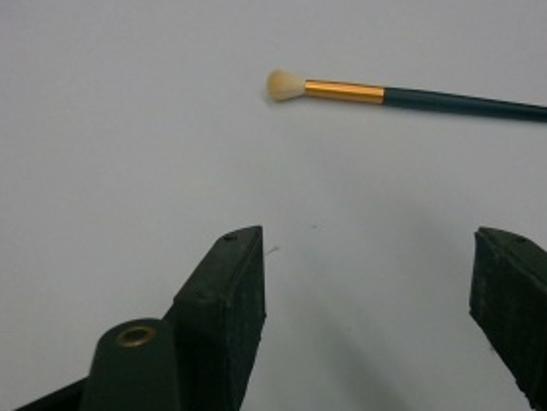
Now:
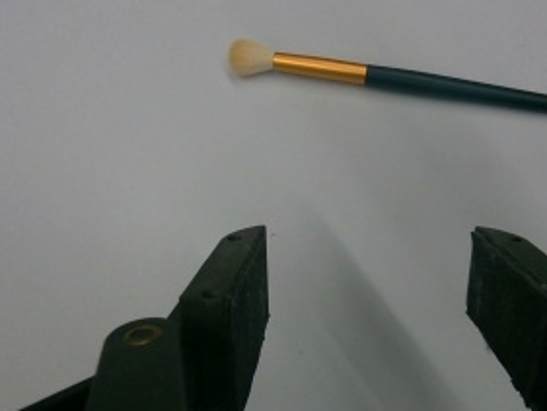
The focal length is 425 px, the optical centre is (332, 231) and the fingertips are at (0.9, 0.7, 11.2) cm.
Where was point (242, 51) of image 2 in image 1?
[278, 79]
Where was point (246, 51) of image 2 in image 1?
[282, 79]
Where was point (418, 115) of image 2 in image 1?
[430, 127]
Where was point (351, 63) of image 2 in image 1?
[370, 86]
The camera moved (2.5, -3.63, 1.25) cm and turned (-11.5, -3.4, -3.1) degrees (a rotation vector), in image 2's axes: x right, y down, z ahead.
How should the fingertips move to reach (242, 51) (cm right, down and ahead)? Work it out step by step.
Same point in image 1: (278, 79)
Lens distortion: small
Without the rotation = (278, 79) rotated by (11.5, 3.4, 3.1) degrees = (311, -27)
Shift in y = -27 - 51 = -78 px
Pixels from centre = -27 - 231 = -258 px
Depth = (focal length * move down - pixels from centre * move ahead) / shift = (425 * (-3.63) - (-258) * 1.25) / (-78) = (-1542.75 - (-322.5)) / (-78) = -1220.25 / (-78) = 15.6 cm
Right of the camera = (x - centre x) * depth / focal length = (242 - 332) * 15.6 / 425 = -3.3 cm
Down from the camera = (y - centre y) * depth / focal length = (51 - 231) * 15.6 / 425 = -6.6 cm
From the fingertips = (right, down, depth) - fingertips = (-3.3, -6.6, 15.6) - (0.9, 0.7, 11.2) = (-4.2, -7.3, 4.4) cm
Is that point where the fingertips would close? no
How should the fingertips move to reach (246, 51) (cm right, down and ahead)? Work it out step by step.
Same point in image 1: (282, 79)
Lens distortion: small
Without the rotation = (282, 79) rotated by (11.5, 3.4, 3.1) degrees = (315, -27)
Shift in y = -27 - 51 = -78 px
Pixels from centre = -27 - 231 = -258 px
Depth = (focal length * move down - pixels from centre * move ahead) / shift = (425 * (-3.63) - (-258) * 1.25) / (-78) = (-1542.75 - (-322.5)) / (-78) = -1220.25 / (-78) = 15.6 cm
Right of the camera = (x - centre x) * depth / focal length = (246 - 332) * 15.6 / 425 = -3.2 cm
Down from the camera = (y - centre y) * depth / focal length = (51 - 231) * 15.6 / 425 = -6.6 cm
From the fingertips = (right, down, depth) - fingertips = (-3.2, -6.6, 15.6) - (0.9, 0.7, 11.2) = (-4.1, -7.3, 4.4) cm
Is that point where the fingertips would close? no
